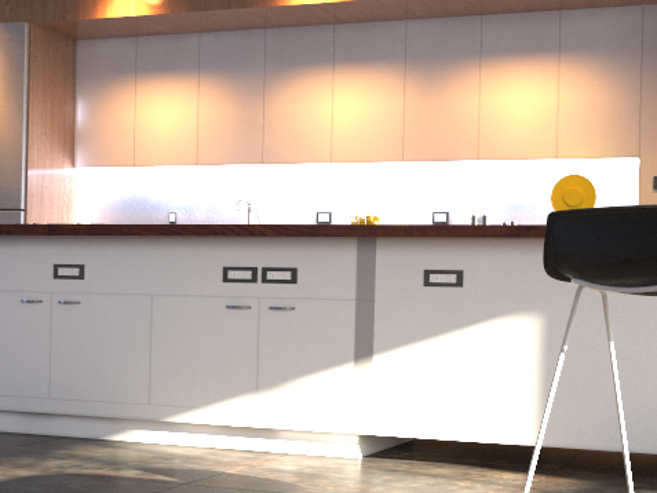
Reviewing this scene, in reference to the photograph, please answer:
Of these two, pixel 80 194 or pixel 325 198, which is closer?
pixel 325 198

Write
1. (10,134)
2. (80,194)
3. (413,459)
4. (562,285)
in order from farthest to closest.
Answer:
1. (80,194)
2. (10,134)
3. (413,459)
4. (562,285)

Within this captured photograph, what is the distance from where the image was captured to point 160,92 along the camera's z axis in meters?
8.40

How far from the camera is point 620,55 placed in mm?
7308

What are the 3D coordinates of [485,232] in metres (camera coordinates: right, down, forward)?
(0.60, -0.05, 4.71)

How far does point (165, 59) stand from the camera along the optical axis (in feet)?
27.6

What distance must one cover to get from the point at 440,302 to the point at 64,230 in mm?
1716

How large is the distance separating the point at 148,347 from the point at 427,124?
3015 millimetres

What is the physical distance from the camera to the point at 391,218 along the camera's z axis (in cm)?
802

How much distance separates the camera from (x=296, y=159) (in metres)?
8.02

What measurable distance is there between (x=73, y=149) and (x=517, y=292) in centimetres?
470

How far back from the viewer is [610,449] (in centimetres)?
461

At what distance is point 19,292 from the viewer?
5592 millimetres

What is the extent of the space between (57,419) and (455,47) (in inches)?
140

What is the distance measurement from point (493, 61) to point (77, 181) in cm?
308

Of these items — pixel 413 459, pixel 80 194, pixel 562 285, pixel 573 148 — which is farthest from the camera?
pixel 80 194

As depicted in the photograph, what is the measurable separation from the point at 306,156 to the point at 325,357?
10.3 feet

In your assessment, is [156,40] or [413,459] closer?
[413,459]

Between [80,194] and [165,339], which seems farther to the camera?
[80,194]

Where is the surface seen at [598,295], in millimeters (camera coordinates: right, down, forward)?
(1031, 188, 4661)

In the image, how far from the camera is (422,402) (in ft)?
16.0

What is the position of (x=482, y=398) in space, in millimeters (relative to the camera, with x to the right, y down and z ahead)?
(610, 602, 4799)

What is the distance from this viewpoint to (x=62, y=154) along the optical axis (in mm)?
8506
